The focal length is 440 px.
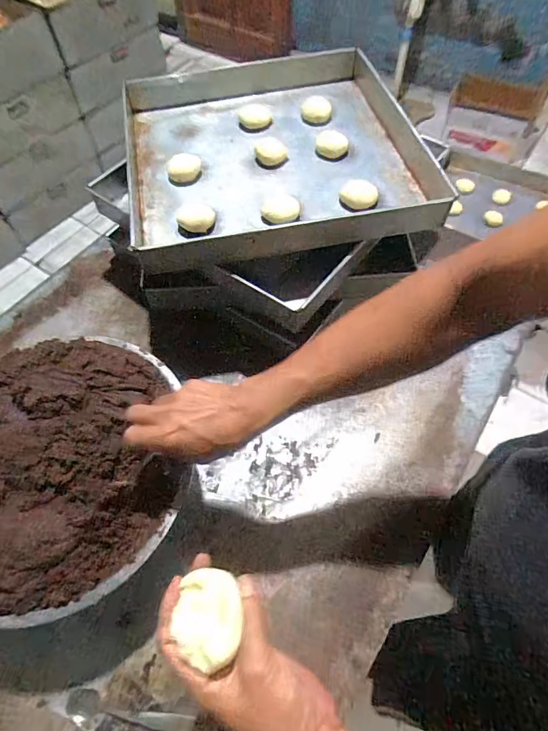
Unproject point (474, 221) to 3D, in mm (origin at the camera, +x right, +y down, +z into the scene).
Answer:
(636, -461, 1396)

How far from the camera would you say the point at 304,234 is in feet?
2.012

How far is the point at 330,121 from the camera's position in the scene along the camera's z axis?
791 millimetres

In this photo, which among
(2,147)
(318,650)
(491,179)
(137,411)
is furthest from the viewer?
(2,147)

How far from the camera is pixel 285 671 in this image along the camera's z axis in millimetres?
331

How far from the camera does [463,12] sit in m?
1.892

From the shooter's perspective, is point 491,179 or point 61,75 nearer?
point 491,179

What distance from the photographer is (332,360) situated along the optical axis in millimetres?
422

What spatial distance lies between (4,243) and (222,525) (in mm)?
1765

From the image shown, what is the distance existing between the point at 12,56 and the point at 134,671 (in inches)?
74.90

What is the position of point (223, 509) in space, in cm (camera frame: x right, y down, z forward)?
(-7.3, 20.1, 62.7)

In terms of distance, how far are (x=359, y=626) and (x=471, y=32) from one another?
2.497 meters

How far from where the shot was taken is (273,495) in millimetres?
640

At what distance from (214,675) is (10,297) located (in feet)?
5.939

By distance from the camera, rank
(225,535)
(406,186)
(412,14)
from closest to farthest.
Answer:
(225,535)
(406,186)
(412,14)

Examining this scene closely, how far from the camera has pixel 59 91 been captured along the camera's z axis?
1.634m

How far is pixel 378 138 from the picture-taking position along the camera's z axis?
767 mm

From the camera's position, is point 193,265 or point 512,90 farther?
point 512,90

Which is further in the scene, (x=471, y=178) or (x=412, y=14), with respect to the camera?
(x=412, y=14)

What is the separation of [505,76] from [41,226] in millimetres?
2215

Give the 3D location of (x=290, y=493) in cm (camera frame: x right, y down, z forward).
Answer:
(2.2, 18.2, 64.2)

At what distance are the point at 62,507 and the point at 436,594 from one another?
1.527 ft

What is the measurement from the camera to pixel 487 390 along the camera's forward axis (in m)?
0.719
